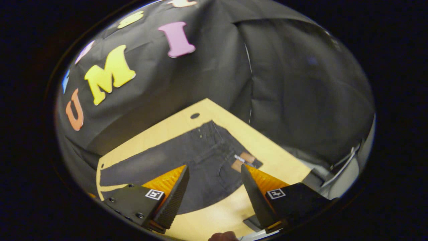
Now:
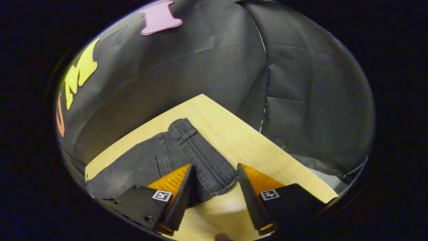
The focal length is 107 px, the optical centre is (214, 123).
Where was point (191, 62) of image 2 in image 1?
[201, 79]
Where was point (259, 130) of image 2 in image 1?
[246, 122]
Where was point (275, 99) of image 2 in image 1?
[257, 102]
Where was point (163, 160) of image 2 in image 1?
[199, 131]
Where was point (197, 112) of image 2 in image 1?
[209, 111]
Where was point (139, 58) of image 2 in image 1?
[167, 74]
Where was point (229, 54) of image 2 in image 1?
[225, 72]
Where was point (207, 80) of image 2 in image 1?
[211, 90]
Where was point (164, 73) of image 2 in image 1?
[185, 85]
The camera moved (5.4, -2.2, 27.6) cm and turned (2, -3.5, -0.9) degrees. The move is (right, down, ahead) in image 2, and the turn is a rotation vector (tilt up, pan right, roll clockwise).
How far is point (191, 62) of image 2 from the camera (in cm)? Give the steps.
Match in image 1: (201, 79)
Lens distortion: too large to triangulate
Depth: about 35.6 cm
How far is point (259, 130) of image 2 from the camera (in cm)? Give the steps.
Match in image 1: (246, 122)
Lens distortion: small
Corrected for the turn = (246, 122) rotated by (-2, 3.5, 0.9) degrees = (253, 126)
Shift in x = 253 - 259 = -6 px, too small to triangulate
Depth: about 73.7 cm
